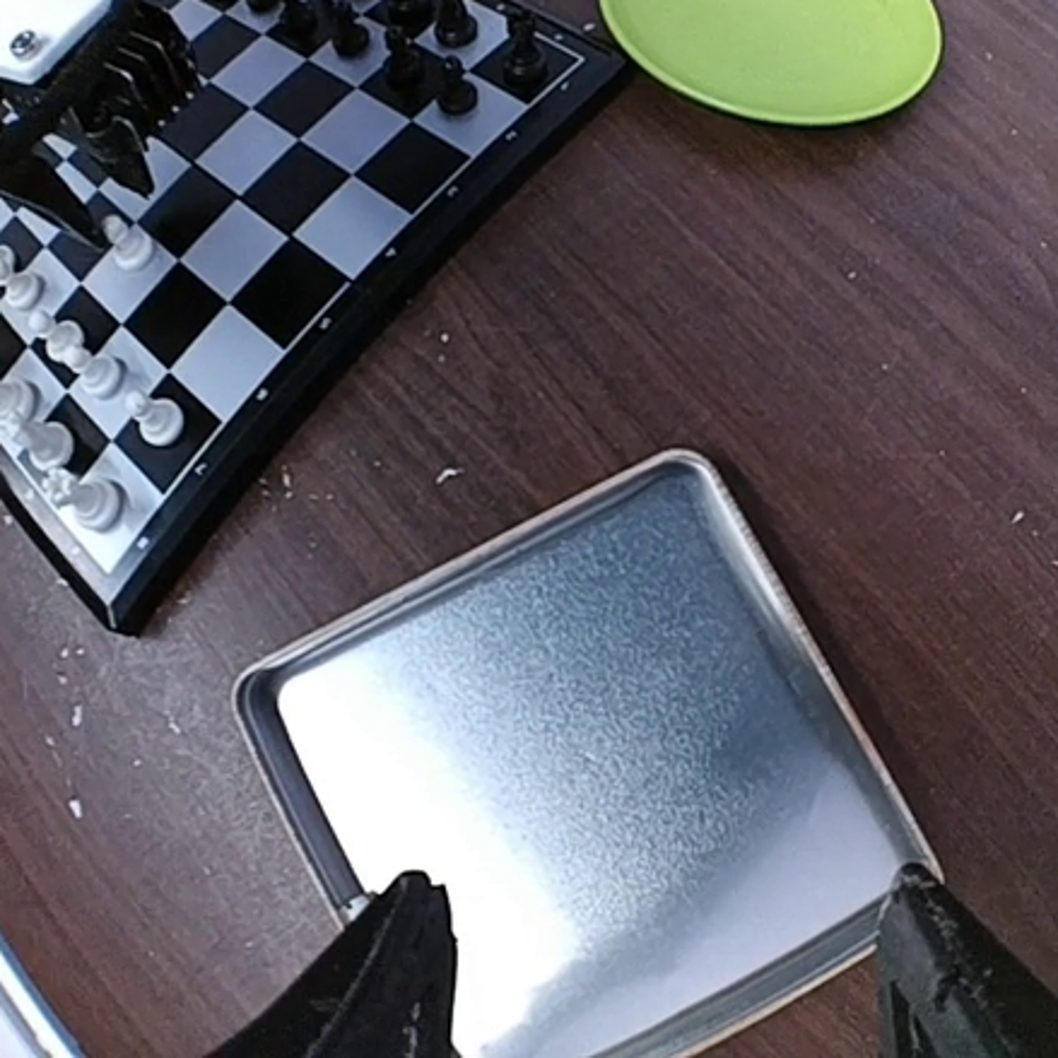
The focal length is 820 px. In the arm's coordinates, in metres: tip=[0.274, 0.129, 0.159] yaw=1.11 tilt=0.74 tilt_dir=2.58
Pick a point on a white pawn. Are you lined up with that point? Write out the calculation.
White pawn: at (160, 418)
Spot straight below the gripper: (619, 809)
Offset right in the picture ≈ -0.151 m
Offset up in the picture ≈ 0.116 m
Picture right, in the arm's axes = (cos(yaw), sin(yaw)) = (cos(1.11), sin(1.11)) = (0.445, 0.896)
Picture up, in the arm's axes = (-sin(yaw), cos(yaw)) = (-0.896, 0.445)
Move = offset right * picture right + offset up * picture up = -0.151 * (0.445, 0.896) + 0.116 * (-0.896, 0.445) = (-0.171, -0.084) m
Goal = tip + move = (0.274, 0.129) + (-0.171, -0.084) = (0.103, 0.045) m
Length of the move = sqrt((-0.171)^2 + (-0.084)^2) = 0.191 m
Lined up (within 0.02 m)? 0.191 >= 0.02, so no
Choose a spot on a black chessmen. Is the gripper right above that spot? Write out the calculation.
Black chessmen: at (454, 20)
Spot straight below the gripper: (619, 809)
Offset right in the picture ≈ -0.067 m
Offset up in the picture ≈ 0.286 m
Picture right, in the arm's axes = (cos(yaw), sin(yaw)) = (cos(1.11), sin(1.11)) = (0.445, 0.896)
Picture up, in the arm's axes = (-sin(yaw), cos(yaw)) = (-0.896, 0.445)
Move = offset right * picture right + offset up * picture up = -0.067 * (0.445, 0.896) + 0.286 * (-0.896, 0.445) = (-0.286, 0.067) m
Goal = tip + move = (0.274, 0.129) + (-0.286, 0.067) = (-0.012, 0.196) m
Length of the move = sqrt((-0.286)^2 + 0.067^2) = 0.294 m
Lined up (within 0.02 m)? 0.294 >= 0.02, so no
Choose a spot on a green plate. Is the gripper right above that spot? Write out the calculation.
Green plate: at (770, 10)
Spot straight below the gripper: (619, 809)
Offset right in the picture ≈ 0.067 m
Offset up in the picture ≈ 0.318 m
Picture right, in the arm's axes = (cos(yaw), sin(yaw)) = (cos(1.11), sin(1.11)) = (0.445, 0.896)
Picture up, in the arm's axes = (-sin(yaw), cos(yaw)) = (-0.896, 0.445)
Move = offset right * picture right + offset up * picture up = 0.067 * (0.445, 0.896) + 0.318 * (-0.896, 0.445) = (-0.255, 0.202) m
Goal = tip + move = (0.274, 0.129) + (-0.255, 0.202) = (0.019, 0.331) m
Length of the move = sqrt((-0.255)^2 + 0.202^2) = 0.325 m
Lined up (within 0.02 m)? 0.325 >= 0.02, so no
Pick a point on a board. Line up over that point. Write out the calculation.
Board: at (314, 191)
Spot straight below the gripper: (619, 809)
Offset right in the picture ≈ -0.111 m
Offset up in the picture ≈ 0.206 m
Picture right, in the arm's axes = (cos(yaw), sin(yaw)) = (cos(1.11), sin(1.11)) = (0.445, 0.896)
Picture up, in the arm's axes = (-sin(yaw), cos(yaw)) = (-0.896, 0.445)
Move = offset right * picture right + offset up * picture up = -0.111 * (0.445, 0.896) + 0.206 * (-0.896, 0.445) = (-0.234, -0.008) m
Goal = tip + move = (0.274, 0.129) + (-0.234, -0.008) = (0.040, 0.121) m
Length of the move = sqrt((-0.234)^2 + (-0.008)^2) = 0.234 m
Lined up before moving (within 0.02 m)? 0.234 >= 0.02, so no
